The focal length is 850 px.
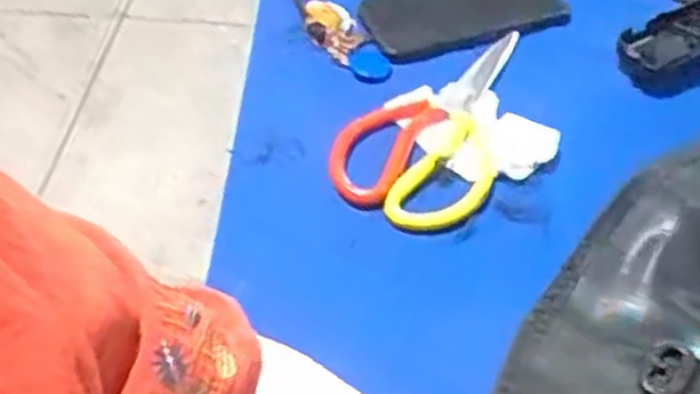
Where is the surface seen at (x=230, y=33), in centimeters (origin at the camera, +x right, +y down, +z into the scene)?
(-26.3, -35.9, 188.9)

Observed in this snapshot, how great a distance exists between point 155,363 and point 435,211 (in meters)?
0.263

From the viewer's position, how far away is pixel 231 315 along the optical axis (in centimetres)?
40.6

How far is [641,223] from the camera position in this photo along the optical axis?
0.546 metres

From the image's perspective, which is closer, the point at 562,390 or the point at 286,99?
the point at 562,390

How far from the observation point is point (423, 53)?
67.9 centimetres

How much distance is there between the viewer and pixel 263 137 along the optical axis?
61.5 cm

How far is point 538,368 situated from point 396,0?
1.152ft

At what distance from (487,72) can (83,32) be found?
1.477 meters

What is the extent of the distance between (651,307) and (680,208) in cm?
8.1

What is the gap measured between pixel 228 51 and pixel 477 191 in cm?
139.5

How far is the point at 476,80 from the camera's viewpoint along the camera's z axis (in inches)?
26.11

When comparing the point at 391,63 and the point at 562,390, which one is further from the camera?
the point at 391,63

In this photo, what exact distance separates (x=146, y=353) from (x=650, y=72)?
47.2 cm

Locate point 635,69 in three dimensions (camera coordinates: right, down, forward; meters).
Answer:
(0.223, -0.100, 0.659)

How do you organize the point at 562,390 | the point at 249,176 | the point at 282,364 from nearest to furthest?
the point at 282,364 → the point at 562,390 → the point at 249,176

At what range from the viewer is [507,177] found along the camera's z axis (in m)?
0.590

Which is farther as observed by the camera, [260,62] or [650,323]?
[260,62]

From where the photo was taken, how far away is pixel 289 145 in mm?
608

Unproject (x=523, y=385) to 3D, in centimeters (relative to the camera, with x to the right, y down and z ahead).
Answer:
(10.0, 10.8, 48.6)

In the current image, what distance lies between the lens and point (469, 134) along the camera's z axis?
0.611 meters

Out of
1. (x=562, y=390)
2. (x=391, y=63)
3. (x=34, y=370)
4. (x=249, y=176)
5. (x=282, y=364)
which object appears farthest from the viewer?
(x=391, y=63)

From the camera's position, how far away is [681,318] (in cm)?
50.2
